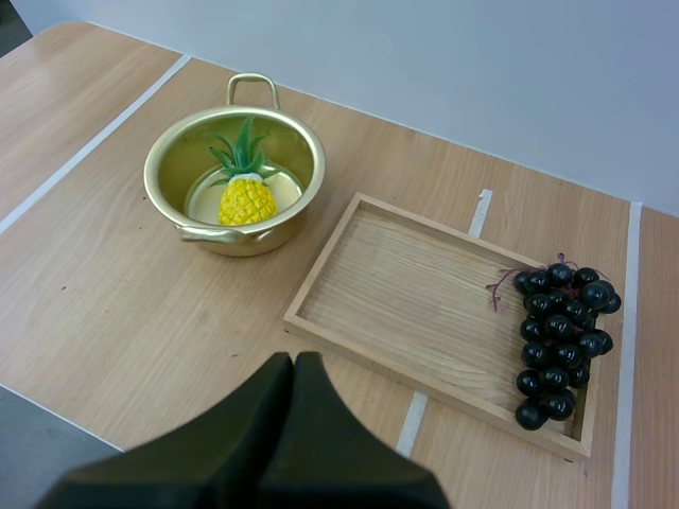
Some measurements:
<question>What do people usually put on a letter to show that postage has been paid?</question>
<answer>A postage stamp</answer>
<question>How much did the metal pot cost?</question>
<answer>I can't tell the pot's price from a photo.</answer>
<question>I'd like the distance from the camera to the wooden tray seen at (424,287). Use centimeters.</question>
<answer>39.4 centimeters.</answer>
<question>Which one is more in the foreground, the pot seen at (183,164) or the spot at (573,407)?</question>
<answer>The spot at (573,407).</answer>
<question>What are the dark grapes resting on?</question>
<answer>The dark grapes are resting on the wooden tray, at its right end.</answer>
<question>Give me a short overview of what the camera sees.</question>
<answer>A wood-grain table holds a gold two-handled pot with a toy-like yellow pineapple inside it, and a shallow wooden tray with a bunch of dark grapes at one end. Pale strips of tape run across the tabletop, and a plain light wall or panel stands behind it. The dark tips of a gripper show at the bottom of the view.</answer>
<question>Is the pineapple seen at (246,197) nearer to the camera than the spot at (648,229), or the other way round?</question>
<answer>The pineapple seen at (246,197).</answer>
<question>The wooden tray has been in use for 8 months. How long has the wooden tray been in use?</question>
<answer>The wooden tray has been in use for 8 months.</answer>
